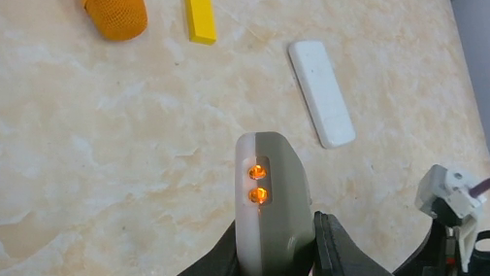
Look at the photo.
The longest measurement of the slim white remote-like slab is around 13.4cm.
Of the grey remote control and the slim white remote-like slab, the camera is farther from the slim white remote-like slab.
